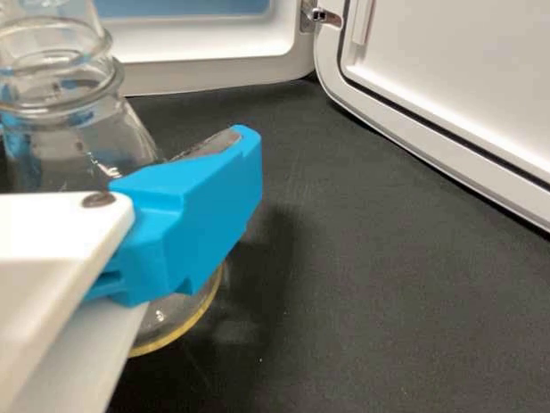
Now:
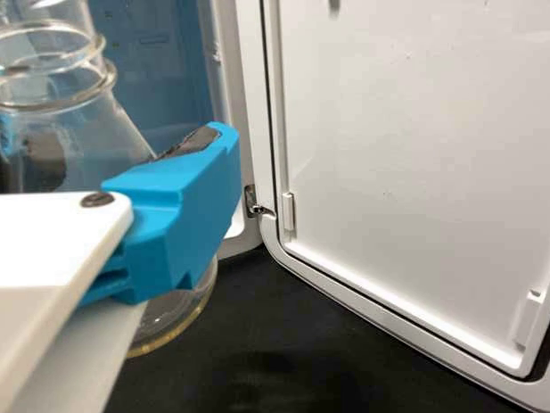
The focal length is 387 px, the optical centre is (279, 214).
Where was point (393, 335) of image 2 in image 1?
[472, 188]
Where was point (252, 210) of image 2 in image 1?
[310, 15]
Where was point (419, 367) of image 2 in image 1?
[502, 224]
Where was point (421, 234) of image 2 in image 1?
out of view
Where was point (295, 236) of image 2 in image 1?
[363, 56]
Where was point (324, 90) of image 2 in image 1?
out of view
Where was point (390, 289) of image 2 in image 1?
[492, 125]
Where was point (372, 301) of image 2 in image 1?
[457, 142]
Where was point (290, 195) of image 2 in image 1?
out of view
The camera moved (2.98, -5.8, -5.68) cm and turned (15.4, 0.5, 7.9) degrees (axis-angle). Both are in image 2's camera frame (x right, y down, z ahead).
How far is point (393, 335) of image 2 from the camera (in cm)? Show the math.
Match in image 1: (472, 188)
Lens distortion: small
With the camera's turn undone = (472, 188) rotated by (-15.4, -0.5, -7.9) degrees = (471, 266)
Shift in x = 471 - 393 = 78 px
Pixels from centre = 471 - 279 = 192 px
Depth = (focal length * move right - pixels from centre * move ahead) / shift = (387 * 2.98 - 192 * (-5.68)) / 78 = (1153.26 - (-1090.56)) / 78 = 2243.82 / 78 = 28.8 cm
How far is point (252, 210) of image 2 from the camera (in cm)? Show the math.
Match in image 1: (310, 15)
Lens distortion: small
With the camera's turn undone = (310, 15) rotated by (-15.4, -0.5, -7.9) degrees = (286, 131)
Shift in y = 131 - 210 = -79 px
Pixels from centre = 131 - 214 = -83 px
Depth = (focal length * move down - pixels from centre * move ahead) / shift = (387 * (-5.8) - (-83) * (-5.68)) / (-79) = (-2244.6 - 471.44) / (-79) = -2716.04 / (-79) = 34.4 cm
